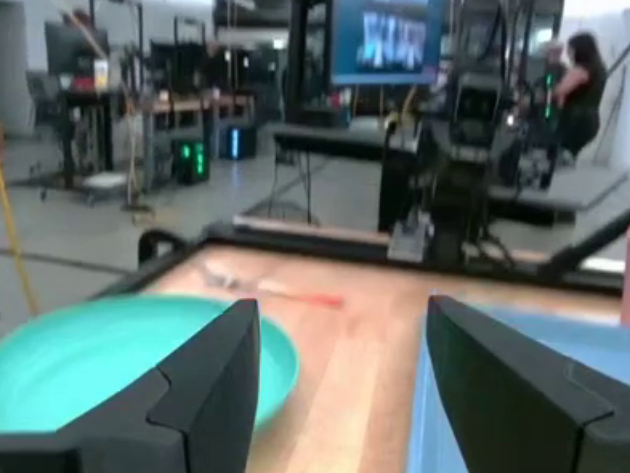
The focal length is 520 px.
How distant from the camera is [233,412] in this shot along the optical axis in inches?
3.08

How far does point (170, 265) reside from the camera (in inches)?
27.10

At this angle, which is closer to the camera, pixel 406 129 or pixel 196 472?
pixel 196 472

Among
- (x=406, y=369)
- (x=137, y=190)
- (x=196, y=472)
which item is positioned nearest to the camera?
(x=196, y=472)

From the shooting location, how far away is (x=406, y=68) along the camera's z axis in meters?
1.47

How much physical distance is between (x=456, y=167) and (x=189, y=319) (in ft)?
1.08

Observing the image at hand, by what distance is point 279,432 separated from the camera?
0.39 m

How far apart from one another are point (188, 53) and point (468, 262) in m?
4.86

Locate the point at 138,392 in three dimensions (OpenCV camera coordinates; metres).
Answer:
(-0.023, 0.020, 0.067)

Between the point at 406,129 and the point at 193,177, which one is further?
the point at 193,177

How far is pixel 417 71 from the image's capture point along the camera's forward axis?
1520 millimetres

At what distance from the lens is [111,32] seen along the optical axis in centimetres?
490.6

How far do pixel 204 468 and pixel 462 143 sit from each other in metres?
0.56

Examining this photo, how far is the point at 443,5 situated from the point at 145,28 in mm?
4273

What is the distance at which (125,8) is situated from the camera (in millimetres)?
4931

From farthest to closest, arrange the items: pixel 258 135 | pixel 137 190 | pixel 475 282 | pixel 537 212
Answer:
pixel 258 135
pixel 137 190
pixel 537 212
pixel 475 282

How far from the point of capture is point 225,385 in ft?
0.24

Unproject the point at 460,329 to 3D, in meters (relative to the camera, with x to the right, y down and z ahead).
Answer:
(0.025, 0.016, 0.090)

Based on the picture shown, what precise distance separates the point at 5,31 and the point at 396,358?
215.22 inches

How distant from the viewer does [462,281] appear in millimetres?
725

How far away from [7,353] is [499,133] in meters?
0.52

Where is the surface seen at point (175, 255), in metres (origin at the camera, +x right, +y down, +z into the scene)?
(-0.193, 0.026, 0.709)

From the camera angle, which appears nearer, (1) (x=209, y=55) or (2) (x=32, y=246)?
(2) (x=32, y=246)
